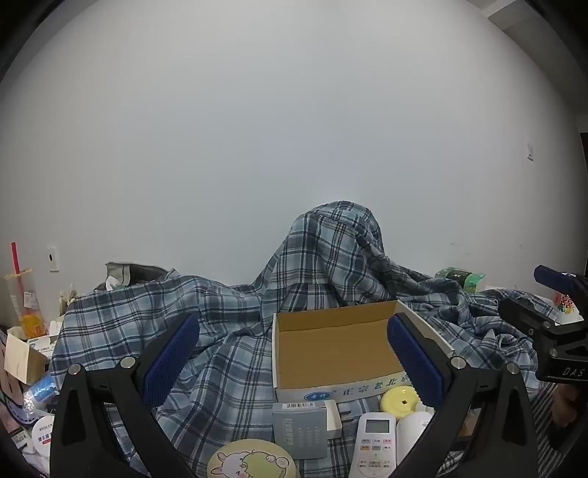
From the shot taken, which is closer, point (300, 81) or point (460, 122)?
point (300, 81)

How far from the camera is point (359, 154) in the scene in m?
0.516

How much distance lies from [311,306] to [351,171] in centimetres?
33.7

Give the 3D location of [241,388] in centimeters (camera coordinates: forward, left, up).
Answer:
(25.4, 7.0, -18.7)

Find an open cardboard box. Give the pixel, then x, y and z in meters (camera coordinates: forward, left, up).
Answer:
[338, 346], at (0.345, -0.074, -0.161)

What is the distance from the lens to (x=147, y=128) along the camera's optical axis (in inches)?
17.51

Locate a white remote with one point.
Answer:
[375, 441]

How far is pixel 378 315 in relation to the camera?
0.403 meters

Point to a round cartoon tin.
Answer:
(252,462)

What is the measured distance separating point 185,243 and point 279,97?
1.409 feet

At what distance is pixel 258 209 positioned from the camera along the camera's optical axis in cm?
51.7

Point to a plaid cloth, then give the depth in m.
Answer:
(221, 331), 0.373 m

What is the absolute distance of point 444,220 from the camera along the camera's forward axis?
56.9 cm

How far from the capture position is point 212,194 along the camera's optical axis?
0.499m

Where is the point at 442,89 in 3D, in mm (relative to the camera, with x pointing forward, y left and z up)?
(488, -494, 528)

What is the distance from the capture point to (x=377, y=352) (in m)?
0.317

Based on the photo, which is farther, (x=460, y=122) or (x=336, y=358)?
(x=460, y=122)

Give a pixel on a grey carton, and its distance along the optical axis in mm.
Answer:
(300, 430), 150 mm

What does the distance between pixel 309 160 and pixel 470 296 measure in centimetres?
50.3

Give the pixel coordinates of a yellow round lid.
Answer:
(400, 400)

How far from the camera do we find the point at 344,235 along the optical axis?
396 millimetres

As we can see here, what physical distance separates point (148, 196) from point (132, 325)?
1.131 ft

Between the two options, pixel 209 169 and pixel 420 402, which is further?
pixel 209 169
